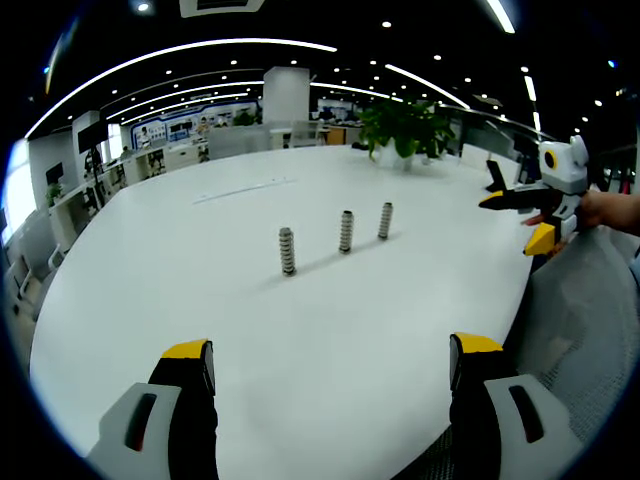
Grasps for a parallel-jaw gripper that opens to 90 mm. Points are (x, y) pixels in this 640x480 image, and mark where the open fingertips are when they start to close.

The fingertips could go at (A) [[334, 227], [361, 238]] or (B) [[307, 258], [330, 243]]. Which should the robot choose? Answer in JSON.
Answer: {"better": "A", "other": "misses"}

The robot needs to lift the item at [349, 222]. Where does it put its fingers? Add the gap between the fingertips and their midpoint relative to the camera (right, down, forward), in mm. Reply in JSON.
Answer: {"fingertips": [[336, 239], [355, 228]], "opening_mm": 41, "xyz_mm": [22, -12, 279]}

